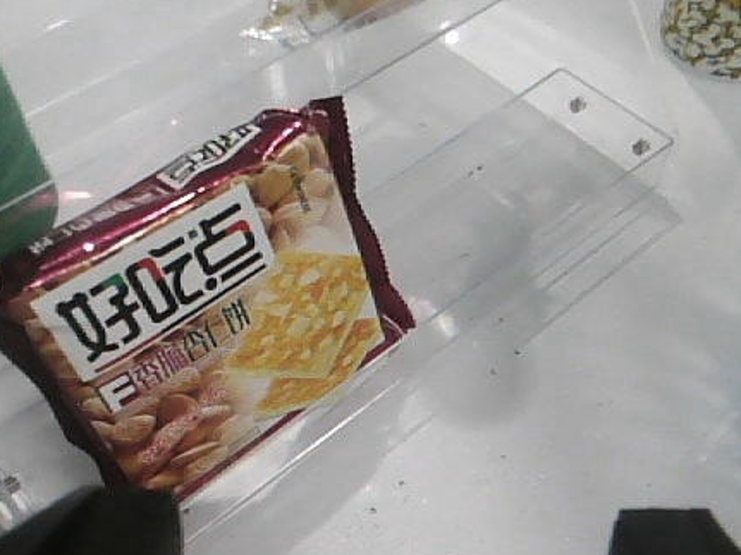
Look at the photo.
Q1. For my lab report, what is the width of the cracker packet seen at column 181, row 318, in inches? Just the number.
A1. 5.4

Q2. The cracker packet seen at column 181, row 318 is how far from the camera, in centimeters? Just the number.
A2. 29.5

